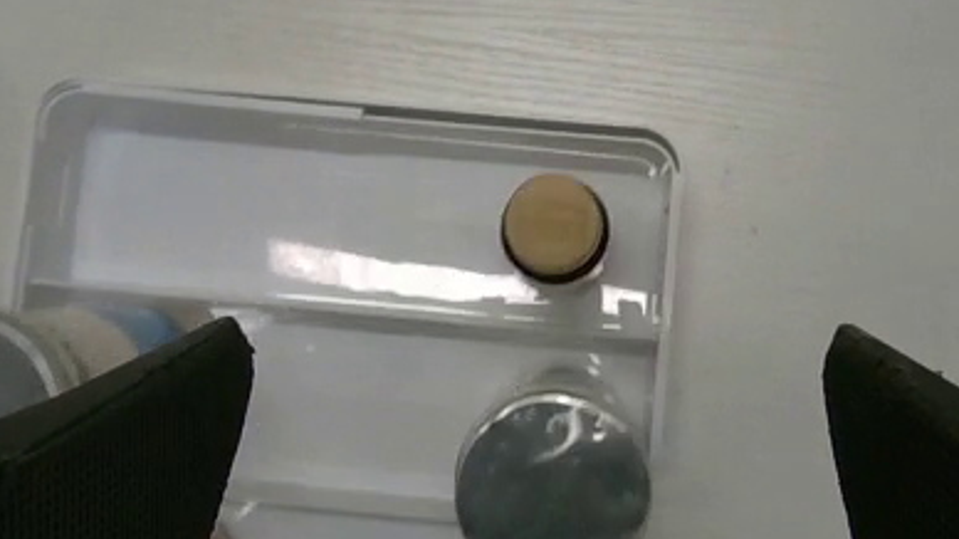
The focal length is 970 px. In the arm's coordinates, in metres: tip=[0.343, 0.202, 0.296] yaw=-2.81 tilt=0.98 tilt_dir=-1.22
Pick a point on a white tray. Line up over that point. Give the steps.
White tray: at (334, 226)
Spot straight below the gripper: (577, 337)
Offset right in the image: about -0.109 m
Offset up in the image: about 0.048 m
Image right, in the arm's axes = (cos(yaw), sin(yaw)) = (cos(-2.81), sin(-2.81)) = (-0.946, -0.326)
Image up, in the arm's axes = (-sin(yaw), cos(yaw)) = (0.326, -0.946)
Move = offset right * image right + offset up * image up = -0.109 * (-0.946, -0.326) + 0.048 * (0.326, -0.946) = (0.119, -0.010) m
Target = tip + move = (0.343, 0.202) + (0.119, -0.010) = (0.462, 0.192) m
Length of the move = sqrt(0.119^2 + (-0.010)^2) = 0.119 m
Already lined up (within 0.02 m)? 0.119 >= 0.02, so no
